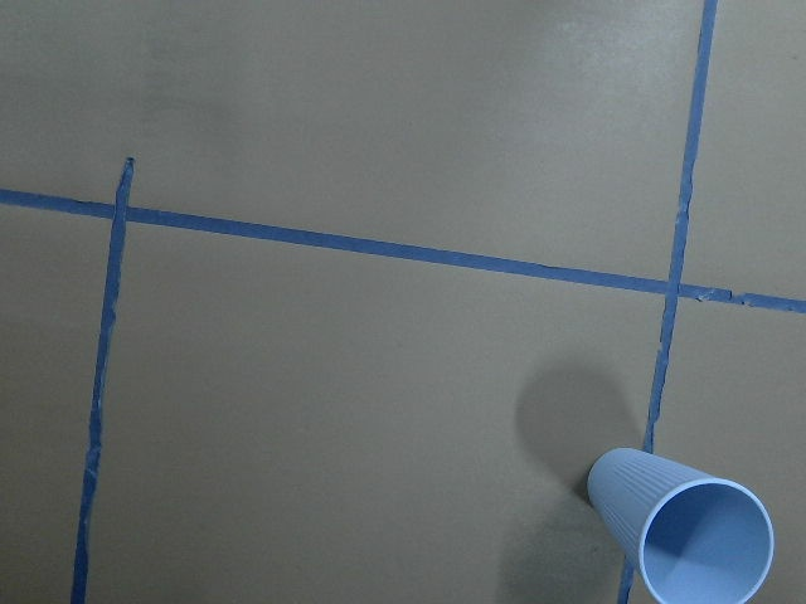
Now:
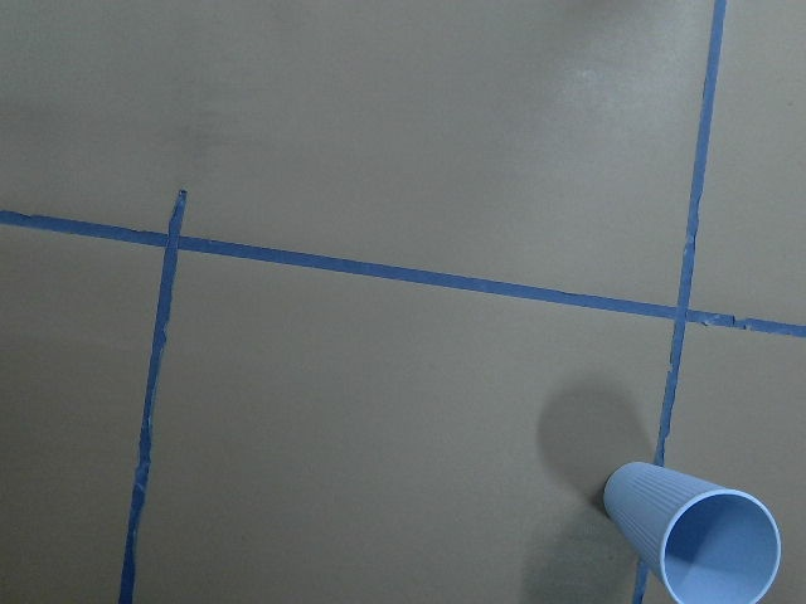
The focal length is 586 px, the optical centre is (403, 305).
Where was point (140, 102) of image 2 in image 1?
[82, 63]
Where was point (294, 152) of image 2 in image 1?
[249, 116]
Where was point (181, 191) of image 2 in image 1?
[129, 159]
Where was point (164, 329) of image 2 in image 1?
[113, 306]
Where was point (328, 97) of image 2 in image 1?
[285, 55]
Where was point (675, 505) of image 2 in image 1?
[657, 495]
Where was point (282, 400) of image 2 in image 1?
[240, 382]
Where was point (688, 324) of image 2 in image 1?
[680, 299]
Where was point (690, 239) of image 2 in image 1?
[683, 207]
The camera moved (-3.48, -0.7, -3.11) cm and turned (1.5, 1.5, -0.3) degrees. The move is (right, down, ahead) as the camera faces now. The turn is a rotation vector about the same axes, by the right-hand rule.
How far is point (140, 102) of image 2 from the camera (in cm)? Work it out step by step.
In image 1: (82, 63)
Lens distortion: small
Corrected for the turn = (82, 63) rotated by (-1.5, -1.5, 0.3) degrees = (67, 76)
Parallax in x = 67 - 140 = -73 px
Pixels from centre = 67 - 403 = -336 px
Depth = (focal length * move right - pixels from centre * move ahead) / parallax = (586 * (-3.48) - (-336) * (-3.11)) / (-73) = (-2039.28 - 1044.96) / (-73) = -3084.24 / (-73) = 42.2 cm
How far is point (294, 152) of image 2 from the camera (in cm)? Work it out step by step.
In image 1: (249, 116)
Lens distortion: small
Corrected for the turn = (249, 116) rotated by (-1.5, -1.5, 0.3) degrees = (235, 131)
Parallax in x = 235 - 294 = -59 px
Pixels from centre = 235 - 403 = -168 px
Depth = (focal length * move right - pixels from centre * move ahead) / parallax = (586 * (-3.48) - (-168) * (-3.11)) / (-59) = (-2039.28 - 522.48) / (-59) = -2561.76 / (-59) = 43.4 cm
